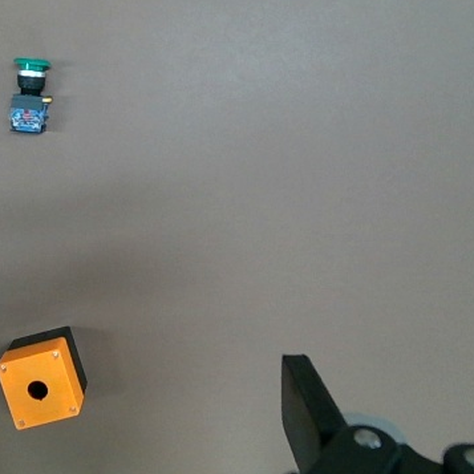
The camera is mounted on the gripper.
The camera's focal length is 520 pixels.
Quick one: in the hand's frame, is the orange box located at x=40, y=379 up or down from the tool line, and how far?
Down: 199 mm.

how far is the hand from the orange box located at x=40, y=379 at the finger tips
434 mm.

